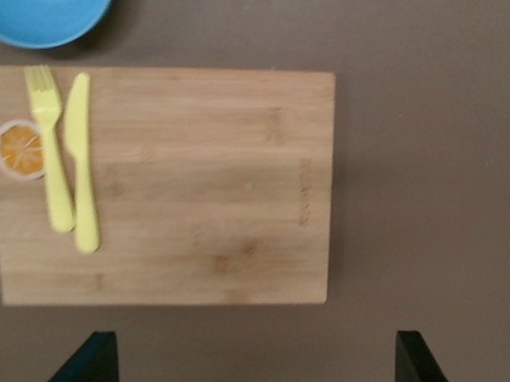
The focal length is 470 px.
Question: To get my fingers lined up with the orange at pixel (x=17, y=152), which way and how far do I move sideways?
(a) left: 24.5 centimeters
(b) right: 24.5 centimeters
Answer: a

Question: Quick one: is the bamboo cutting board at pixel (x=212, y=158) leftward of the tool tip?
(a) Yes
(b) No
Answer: a

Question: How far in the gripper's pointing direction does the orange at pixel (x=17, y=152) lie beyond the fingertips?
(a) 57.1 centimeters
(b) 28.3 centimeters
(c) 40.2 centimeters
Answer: b

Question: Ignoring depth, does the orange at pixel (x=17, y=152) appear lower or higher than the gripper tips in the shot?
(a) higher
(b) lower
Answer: a

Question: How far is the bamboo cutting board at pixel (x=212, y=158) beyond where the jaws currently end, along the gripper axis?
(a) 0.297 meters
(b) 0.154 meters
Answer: a

